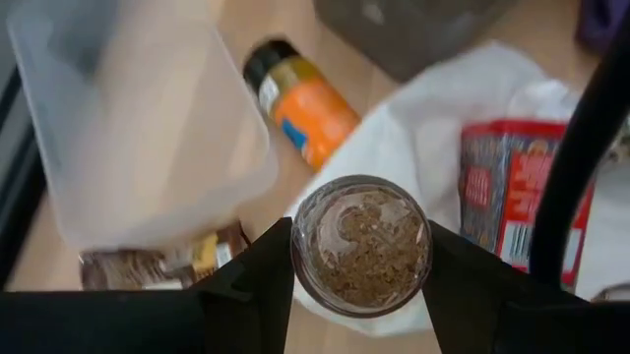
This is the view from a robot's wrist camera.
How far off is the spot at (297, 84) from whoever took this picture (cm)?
About 20.7 centimetres
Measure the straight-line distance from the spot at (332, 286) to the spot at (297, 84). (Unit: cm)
About 15.8 centimetres
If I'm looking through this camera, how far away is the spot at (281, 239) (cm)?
About 8.7 centimetres
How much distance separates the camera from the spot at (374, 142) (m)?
About 0.170 metres
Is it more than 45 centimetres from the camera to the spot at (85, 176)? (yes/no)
No
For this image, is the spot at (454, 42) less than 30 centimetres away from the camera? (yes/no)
Yes
